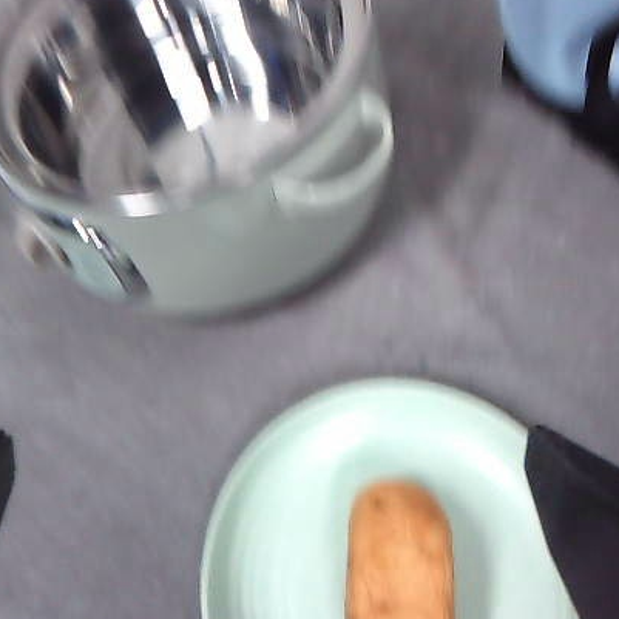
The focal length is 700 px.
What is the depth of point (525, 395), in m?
0.40
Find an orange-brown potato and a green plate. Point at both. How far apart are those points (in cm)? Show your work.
Orange-brown potato: at (399, 585), depth: about 31.6 cm
Green plate: at (278, 525), depth: about 38.5 cm
Difference across the image: about 5.3 cm
Depth difference = 38.5 - 31.6 = 6.9 cm
Straight-line distance = sqrt(difference across the image^2 + depth difference^2) = sqrt(5.3^2 + 6.9^2) = 8.7 cm
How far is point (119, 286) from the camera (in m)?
0.41
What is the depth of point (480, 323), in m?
0.43
